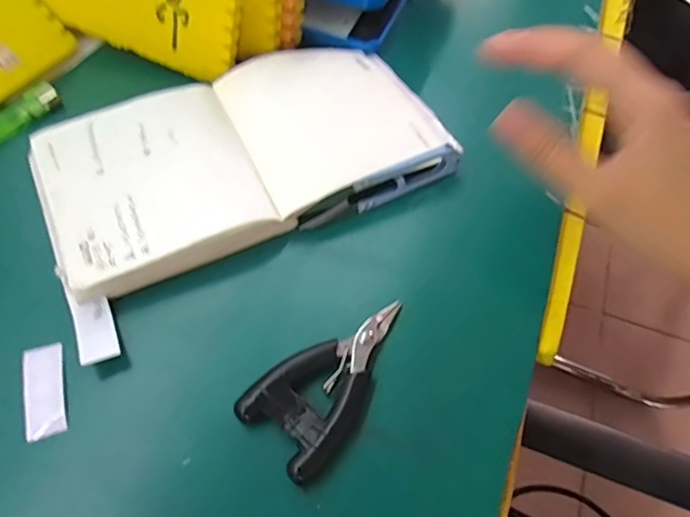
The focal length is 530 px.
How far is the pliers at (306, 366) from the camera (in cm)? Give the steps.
Opposite edges: (258, 421), (395, 301)
Actual span parallel to the image plane: about 9.0 cm
Span in pixels = sqrt((395 - 258)^2 + (421 - 301)^2) = 182 px
Depth = focal length * actual span / span in pixels = 530 * 9.0 / 182 = 26.2 cm
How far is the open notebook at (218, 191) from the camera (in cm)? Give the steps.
Opposite edges: (49, 233), (427, 107)
Actual span parallel to the image plane: about 25.0 cm
Span in pixels = sqrt((427 - 49)^2 + (233 - 107)^2) = 398 px
Depth = focal length * actual span / span in pixels = 530 * 25.0 / 398 = 33.3 cm
